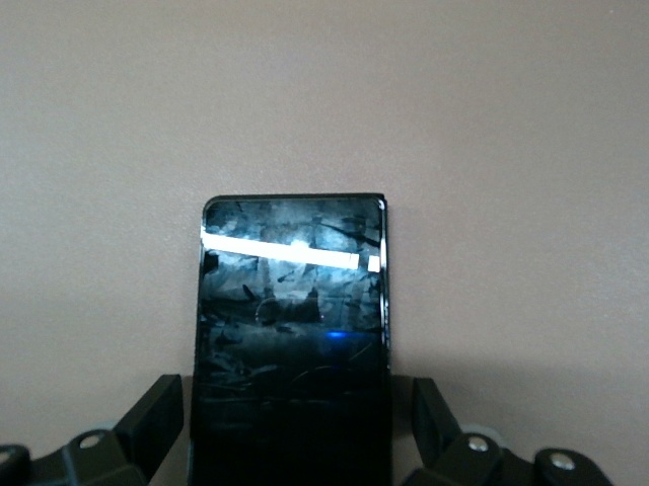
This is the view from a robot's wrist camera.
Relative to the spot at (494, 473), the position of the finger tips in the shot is higher.
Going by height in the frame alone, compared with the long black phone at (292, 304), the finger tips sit lower.
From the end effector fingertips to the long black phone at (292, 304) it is 0.040 metres.
